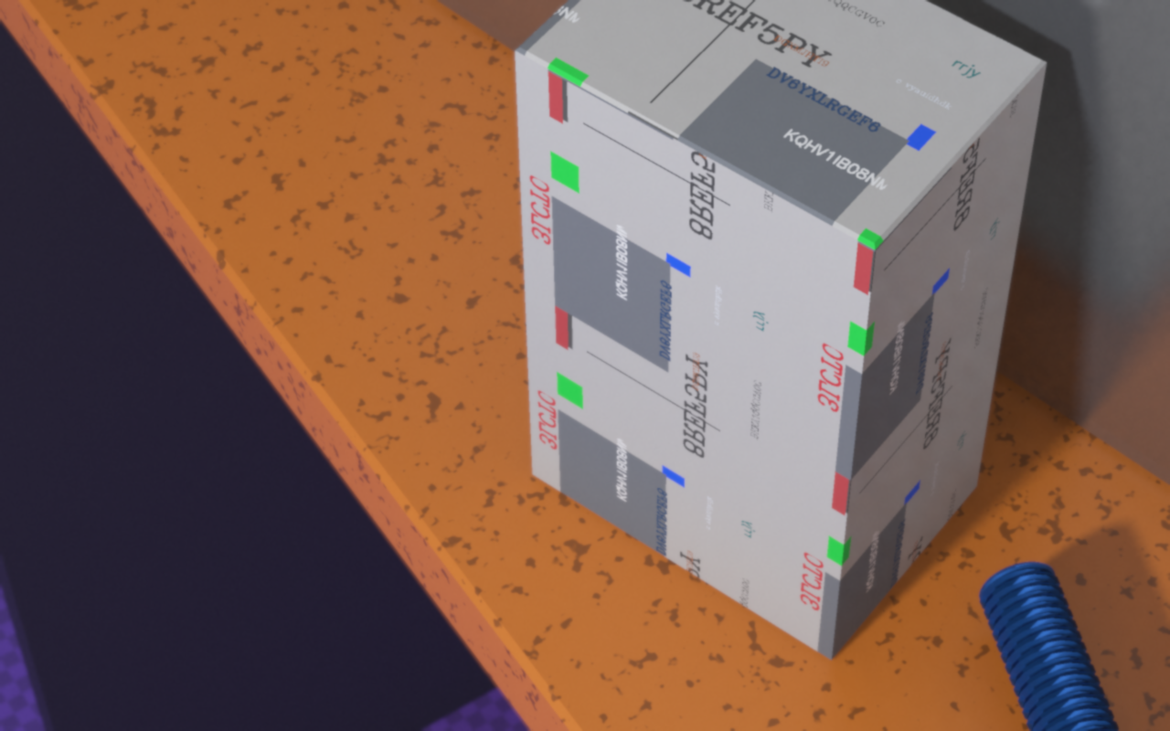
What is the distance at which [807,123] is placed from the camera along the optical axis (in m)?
0.611

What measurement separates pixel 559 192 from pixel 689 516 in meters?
0.101

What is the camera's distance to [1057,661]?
68.7 cm

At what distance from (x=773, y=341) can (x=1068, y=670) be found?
11.6 cm

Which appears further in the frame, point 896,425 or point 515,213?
point 515,213

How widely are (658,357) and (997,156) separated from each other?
0.095 meters

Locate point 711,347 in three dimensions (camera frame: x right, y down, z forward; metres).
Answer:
(0.028, -0.004, 0.655)

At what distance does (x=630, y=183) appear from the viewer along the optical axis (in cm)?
63.2

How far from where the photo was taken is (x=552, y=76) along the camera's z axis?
0.624m

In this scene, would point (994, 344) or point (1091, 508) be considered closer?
point (994, 344)

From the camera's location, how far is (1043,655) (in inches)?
27.04

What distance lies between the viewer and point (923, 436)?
0.684 meters

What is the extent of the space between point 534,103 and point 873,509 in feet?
0.418

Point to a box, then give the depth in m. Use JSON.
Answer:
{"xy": [770, 280], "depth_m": 0.622}

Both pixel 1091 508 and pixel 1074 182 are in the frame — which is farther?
pixel 1091 508

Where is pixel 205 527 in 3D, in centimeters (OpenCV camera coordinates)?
(-18.5, 7.9, 142.9)

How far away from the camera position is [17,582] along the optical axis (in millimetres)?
1372

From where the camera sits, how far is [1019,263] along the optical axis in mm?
715
